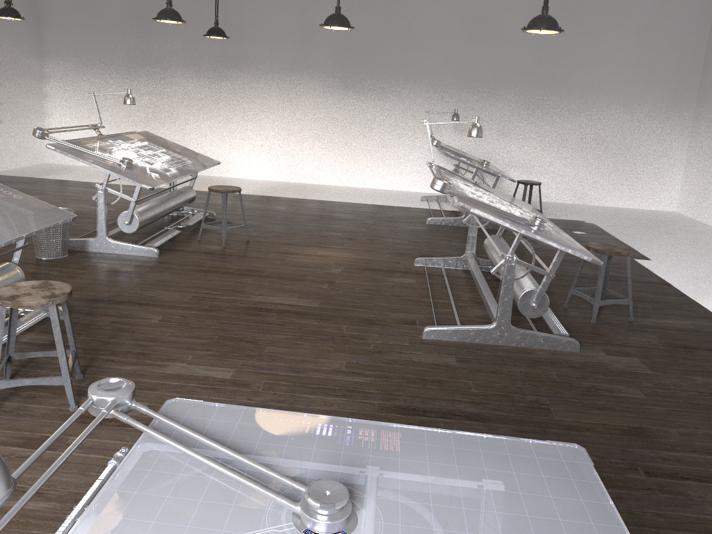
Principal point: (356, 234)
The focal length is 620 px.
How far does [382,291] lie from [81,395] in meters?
2.42

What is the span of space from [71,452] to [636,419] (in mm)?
2784

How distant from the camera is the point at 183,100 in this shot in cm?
1000

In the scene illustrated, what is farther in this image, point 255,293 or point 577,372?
point 255,293

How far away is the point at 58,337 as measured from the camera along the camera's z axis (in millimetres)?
2720

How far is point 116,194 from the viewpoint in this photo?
5.21m

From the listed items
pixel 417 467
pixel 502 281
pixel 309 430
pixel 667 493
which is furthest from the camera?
pixel 502 281

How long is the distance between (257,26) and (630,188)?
647cm

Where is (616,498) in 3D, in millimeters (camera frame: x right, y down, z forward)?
(1023, 1034, 2418)

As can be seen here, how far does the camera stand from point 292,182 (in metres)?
10.1

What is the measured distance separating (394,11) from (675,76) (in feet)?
14.5

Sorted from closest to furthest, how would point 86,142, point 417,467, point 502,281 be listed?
point 417,467 < point 502,281 < point 86,142

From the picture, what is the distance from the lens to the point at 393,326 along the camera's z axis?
407 centimetres

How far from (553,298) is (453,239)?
1.98m

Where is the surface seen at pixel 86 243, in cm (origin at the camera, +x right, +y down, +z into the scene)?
(-231, 8, 528)

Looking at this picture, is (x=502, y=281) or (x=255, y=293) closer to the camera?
(x=502, y=281)

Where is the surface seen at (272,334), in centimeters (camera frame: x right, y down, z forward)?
(-51, 61, 380)

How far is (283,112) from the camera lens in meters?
9.94

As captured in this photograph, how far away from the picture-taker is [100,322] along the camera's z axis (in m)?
3.79

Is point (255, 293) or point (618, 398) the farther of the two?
point (255, 293)

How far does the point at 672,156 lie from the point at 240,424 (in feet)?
33.0

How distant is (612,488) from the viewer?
97.6 inches

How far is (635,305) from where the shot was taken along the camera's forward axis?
4880mm
